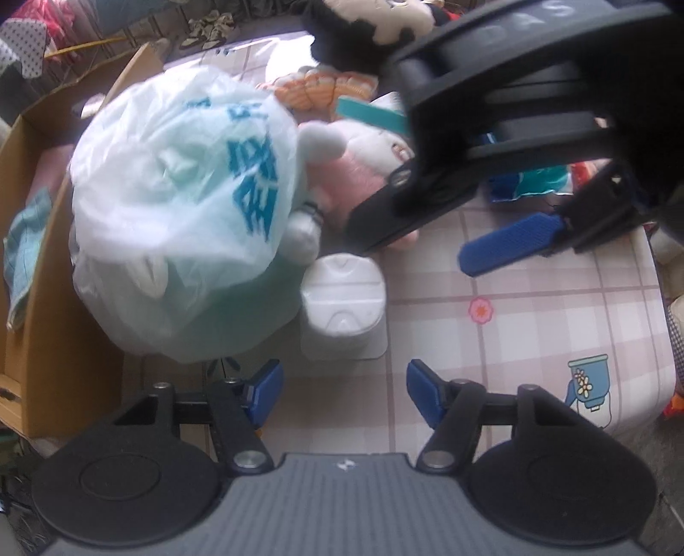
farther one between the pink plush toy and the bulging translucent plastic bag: the pink plush toy
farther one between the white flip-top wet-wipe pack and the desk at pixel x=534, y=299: the desk
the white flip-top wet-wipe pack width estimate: 0.046 m
